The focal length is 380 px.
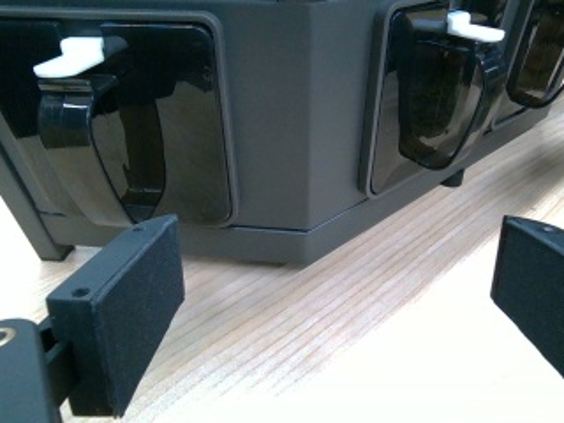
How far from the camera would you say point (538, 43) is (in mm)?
203

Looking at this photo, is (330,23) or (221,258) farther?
(221,258)

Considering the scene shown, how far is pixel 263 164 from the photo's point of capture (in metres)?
0.145

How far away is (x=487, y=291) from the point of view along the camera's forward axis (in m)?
0.170

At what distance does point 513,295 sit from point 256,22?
0.103m

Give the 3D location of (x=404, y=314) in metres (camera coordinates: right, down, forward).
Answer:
(0.053, 0.045, 0.162)

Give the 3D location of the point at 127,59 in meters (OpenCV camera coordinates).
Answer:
(-0.048, -0.048, 0.123)

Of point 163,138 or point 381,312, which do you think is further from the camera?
point 381,312

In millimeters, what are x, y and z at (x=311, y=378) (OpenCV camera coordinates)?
(11, 62, 142)

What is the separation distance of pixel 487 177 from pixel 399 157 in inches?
4.30

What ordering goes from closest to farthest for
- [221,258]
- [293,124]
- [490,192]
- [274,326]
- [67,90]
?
[67,90], [293,124], [274,326], [221,258], [490,192]

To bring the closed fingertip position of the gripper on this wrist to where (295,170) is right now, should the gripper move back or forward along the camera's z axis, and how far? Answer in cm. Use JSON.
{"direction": "forward", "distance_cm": 3.1}

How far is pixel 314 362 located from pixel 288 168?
0.246ft

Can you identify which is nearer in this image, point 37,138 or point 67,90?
point 67,90

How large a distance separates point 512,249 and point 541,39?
17.9cm

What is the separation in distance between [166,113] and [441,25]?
0.352 ft

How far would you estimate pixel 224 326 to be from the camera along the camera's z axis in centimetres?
16.2

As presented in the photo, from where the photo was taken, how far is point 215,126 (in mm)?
133

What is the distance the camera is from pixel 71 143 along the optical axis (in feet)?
0.361

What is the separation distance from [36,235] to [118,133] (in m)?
0.086

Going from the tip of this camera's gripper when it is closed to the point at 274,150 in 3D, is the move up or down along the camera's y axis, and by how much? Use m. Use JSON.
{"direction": "up", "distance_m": 0.030}

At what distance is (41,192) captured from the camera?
0.165 metres

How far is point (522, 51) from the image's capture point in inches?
8.02

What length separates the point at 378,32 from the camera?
130mm

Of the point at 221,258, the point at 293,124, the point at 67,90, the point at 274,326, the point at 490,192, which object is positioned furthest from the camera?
the point at 490,192

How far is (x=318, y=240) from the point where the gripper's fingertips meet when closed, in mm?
52

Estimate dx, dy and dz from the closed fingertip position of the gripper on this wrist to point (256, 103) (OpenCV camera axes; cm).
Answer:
(-2.5, -4.4, 1.8)
